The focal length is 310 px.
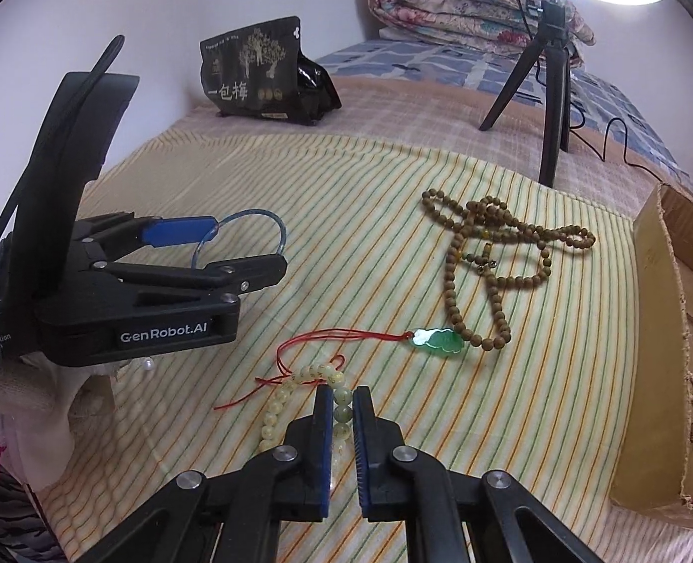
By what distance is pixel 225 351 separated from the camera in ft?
0.576

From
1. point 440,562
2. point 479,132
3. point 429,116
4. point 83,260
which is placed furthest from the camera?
point 429,116

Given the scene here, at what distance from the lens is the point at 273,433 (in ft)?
0.469

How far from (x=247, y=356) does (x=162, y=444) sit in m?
0.080

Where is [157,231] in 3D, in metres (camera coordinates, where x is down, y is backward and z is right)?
(-0.036, -0.175, -0.124)

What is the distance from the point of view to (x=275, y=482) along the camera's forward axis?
59 millimetres

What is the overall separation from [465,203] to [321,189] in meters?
0.121

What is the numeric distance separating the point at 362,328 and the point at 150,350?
0.374 ft

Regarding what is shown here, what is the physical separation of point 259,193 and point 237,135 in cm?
13.8

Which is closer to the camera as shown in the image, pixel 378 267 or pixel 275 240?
pixel 378 267

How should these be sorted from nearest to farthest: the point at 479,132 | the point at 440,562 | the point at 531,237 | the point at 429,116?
the point at 440,562 < the point at 531,237 < the point at 479,132 < the point at 429,116

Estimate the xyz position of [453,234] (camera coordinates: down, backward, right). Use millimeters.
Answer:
(-35, -214, 77)

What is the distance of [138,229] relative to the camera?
0.163m

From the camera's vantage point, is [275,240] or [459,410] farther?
[275,240]

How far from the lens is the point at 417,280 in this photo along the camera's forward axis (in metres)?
0.190

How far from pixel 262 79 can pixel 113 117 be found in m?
0.345

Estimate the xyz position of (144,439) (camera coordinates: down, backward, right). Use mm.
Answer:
(96, -144, -128)

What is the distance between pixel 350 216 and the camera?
23.3 cm

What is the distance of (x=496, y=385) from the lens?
0.144 m

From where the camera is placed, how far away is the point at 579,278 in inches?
6.96

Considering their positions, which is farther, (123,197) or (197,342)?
(123,197)

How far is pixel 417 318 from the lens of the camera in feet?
0.573

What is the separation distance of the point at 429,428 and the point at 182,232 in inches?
7.77
